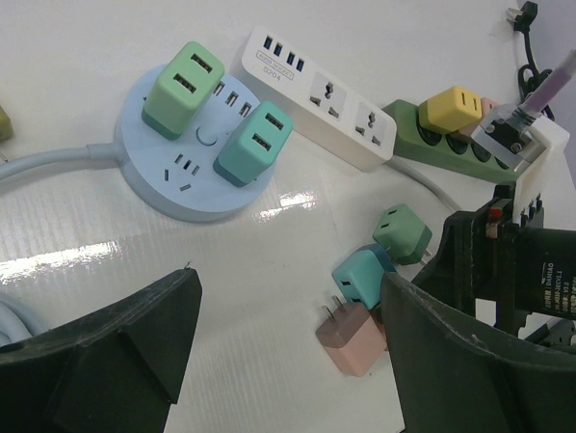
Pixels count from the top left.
Would a person carrying the green plug near x=403, y=233 over to the teal plug near x=250, y=151 have to move it toward the right or the left side of the photo?
Left.
If the goal is to move the gripper away from the round blue power strip near x=171, y=174, is the correct sideways direction left or right?
Right.
Would the white power strip near x=327, y=111 need to move right or left in this photo to end up aligned with the gripper?
Left.
Seen from the camera, does the teal plug near x=250, y=151 appear closer or farther than the green plug near x=403, y=233?
Closer.
In the image, should the white power strip near x=327, y=111 move up or down to reach the green plug near x=403, y=233?
Down.
Would the fingertips undershoot the level of the round blue power strip near x=171, y=174 were the gripper moved 8.3 in forward along its axis? True or false?
False.
